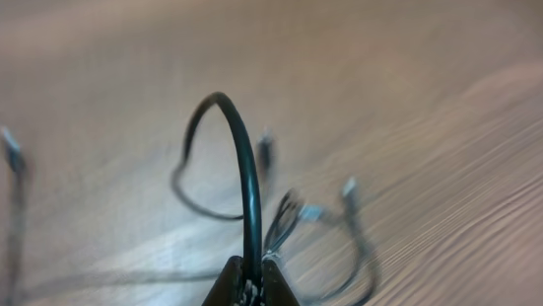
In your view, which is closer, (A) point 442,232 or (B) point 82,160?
(B) point 82,160

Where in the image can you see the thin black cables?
(248, 180)

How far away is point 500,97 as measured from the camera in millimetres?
540

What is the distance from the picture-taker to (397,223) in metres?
0.414

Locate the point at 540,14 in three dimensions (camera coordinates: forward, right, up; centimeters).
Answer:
(65.0, 52.4, 26.9)

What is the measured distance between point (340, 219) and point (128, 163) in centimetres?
26.8

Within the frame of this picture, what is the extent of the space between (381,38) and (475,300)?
404 millimetres

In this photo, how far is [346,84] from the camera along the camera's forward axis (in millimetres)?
488

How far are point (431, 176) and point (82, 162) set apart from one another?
45.4 centimetres

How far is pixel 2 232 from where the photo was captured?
0.320 m

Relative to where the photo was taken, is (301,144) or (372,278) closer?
(372,278)

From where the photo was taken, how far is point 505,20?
2.046 ft

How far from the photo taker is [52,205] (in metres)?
0.340

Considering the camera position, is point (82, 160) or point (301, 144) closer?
point (82, 160)

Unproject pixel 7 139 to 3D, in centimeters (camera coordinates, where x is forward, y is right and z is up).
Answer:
(35.8, -30.9, 1.6)

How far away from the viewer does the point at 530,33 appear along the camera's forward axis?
2.044ft

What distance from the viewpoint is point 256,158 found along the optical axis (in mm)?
411

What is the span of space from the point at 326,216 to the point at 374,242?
0.067m
